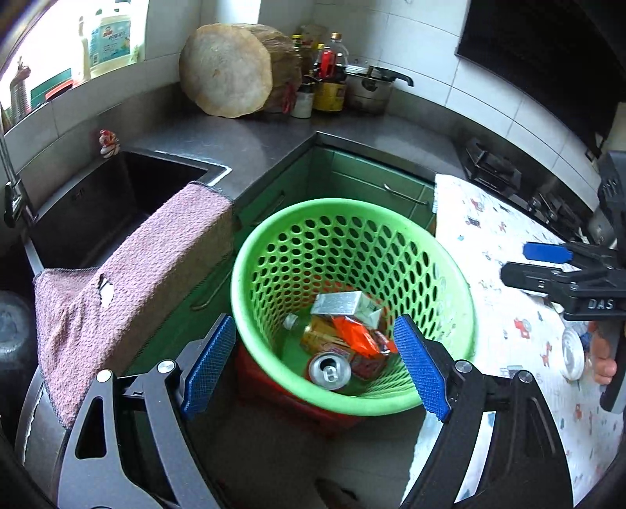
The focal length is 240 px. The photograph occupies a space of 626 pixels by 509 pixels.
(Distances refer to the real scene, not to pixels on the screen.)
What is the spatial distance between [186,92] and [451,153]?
0.908 metres

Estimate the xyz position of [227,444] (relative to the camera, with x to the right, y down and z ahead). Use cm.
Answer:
(-24.2, 52.6, 47.6)

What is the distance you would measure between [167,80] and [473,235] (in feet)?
3.015

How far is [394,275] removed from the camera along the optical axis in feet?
1.193

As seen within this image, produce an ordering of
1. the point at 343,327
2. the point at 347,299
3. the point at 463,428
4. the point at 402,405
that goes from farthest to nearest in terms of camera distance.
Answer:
the point at 347,299 → the point at 343,327 → the point at 402,405 → the point at 463,428

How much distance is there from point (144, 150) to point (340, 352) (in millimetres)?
596

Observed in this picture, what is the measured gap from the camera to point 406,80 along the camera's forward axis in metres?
0.608

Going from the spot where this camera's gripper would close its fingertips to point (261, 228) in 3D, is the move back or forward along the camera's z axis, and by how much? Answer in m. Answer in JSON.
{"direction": "forward", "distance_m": 0.138}

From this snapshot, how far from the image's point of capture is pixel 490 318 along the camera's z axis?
0.791 ft

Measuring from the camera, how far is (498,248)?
13.46 inches

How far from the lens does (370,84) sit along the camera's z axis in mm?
672

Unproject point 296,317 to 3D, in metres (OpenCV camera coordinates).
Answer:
(-0.034, 0.114, 0.416)

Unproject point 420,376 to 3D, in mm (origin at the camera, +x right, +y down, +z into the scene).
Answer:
(42, 50, 81)

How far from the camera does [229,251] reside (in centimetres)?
36.6

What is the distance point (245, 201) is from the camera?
37.2cm

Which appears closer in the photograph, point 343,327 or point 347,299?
point 343,327

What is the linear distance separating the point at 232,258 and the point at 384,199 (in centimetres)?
45.1

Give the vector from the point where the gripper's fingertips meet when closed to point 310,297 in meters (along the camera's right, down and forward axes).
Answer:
(-0.010, 0.047, 0.309)

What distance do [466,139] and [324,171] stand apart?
717mm

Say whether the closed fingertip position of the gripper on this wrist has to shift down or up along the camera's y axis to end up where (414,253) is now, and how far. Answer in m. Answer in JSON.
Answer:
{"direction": "up", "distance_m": 0.033}

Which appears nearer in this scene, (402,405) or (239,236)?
(402,405)

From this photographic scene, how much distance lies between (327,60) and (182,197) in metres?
0.593

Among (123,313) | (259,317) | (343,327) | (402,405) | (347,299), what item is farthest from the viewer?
(347,299)

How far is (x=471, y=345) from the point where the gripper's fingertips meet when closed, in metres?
0.186

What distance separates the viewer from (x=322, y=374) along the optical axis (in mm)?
293

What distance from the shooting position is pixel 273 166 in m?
0.426
